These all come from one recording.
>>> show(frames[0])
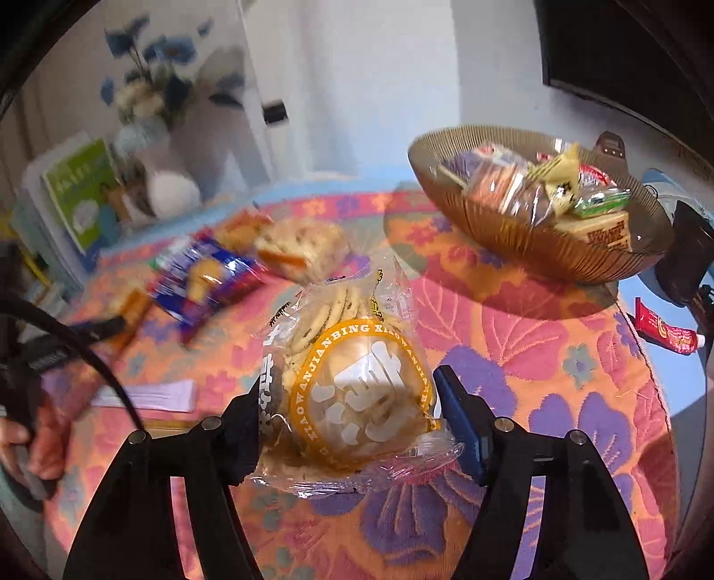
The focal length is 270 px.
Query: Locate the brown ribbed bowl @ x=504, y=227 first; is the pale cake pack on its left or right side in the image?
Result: left
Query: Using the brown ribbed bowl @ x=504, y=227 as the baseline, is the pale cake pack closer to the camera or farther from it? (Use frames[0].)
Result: farther
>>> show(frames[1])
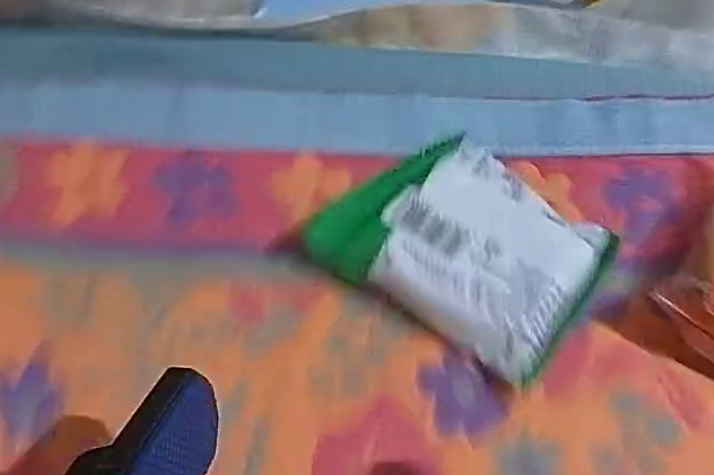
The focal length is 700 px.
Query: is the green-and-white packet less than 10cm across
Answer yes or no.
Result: Yes.
